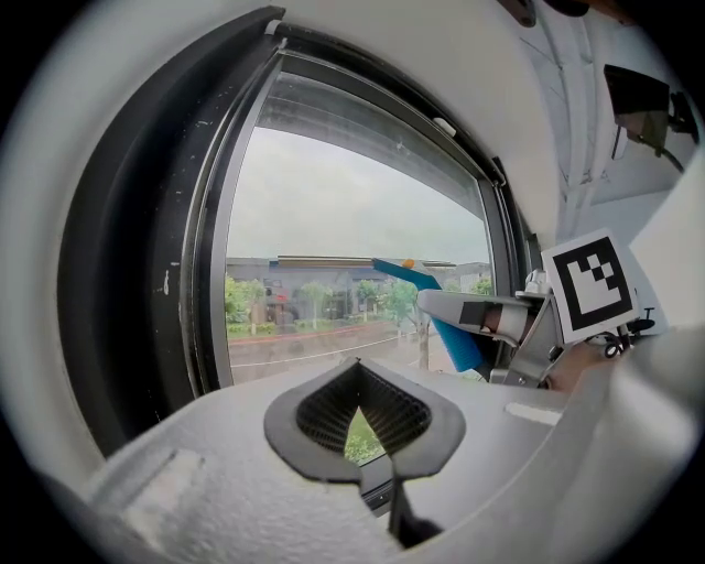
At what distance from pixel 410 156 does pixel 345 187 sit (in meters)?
0.229

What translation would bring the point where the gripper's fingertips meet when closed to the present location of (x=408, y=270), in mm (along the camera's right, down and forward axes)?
(58, -63, 88)

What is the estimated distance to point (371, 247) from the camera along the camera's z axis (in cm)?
28.7

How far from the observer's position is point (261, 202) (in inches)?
7.86

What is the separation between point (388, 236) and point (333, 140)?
0.686ft

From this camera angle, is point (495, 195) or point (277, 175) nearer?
point (277, 175)

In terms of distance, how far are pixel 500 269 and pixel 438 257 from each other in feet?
1.164

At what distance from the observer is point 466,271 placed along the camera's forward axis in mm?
441

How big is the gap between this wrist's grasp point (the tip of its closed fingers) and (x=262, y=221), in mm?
206

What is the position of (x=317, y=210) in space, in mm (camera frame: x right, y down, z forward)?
(-56, -104, 241)

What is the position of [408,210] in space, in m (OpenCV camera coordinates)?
(0.116, -0.146, 0.335)

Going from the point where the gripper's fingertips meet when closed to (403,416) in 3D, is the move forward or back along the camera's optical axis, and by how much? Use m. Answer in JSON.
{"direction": "back", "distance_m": 0.046}

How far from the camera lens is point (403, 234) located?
0.325 meters

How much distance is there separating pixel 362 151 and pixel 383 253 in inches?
8.35

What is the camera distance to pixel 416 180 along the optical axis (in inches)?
13.98

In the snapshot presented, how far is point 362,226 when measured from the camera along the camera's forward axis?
280mm

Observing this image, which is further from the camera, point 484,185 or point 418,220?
point 484,185

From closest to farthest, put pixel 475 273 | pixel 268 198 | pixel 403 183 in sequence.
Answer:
pixel 268 198 → pixel 403 183 → pixel 475 273

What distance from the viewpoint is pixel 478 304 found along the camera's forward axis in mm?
110

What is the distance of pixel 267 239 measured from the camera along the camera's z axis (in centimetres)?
20.5

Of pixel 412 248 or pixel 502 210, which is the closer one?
pixel 412 248

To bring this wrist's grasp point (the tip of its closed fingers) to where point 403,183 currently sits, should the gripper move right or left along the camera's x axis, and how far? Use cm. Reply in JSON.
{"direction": "right", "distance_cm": 10.2}

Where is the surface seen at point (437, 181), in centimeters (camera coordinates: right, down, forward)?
(23.4, -27.4, 39.8)

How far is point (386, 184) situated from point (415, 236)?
0.126m

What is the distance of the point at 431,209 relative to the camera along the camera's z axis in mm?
375

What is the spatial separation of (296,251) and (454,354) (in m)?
0.228

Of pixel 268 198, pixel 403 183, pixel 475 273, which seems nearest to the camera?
pixel 268 198
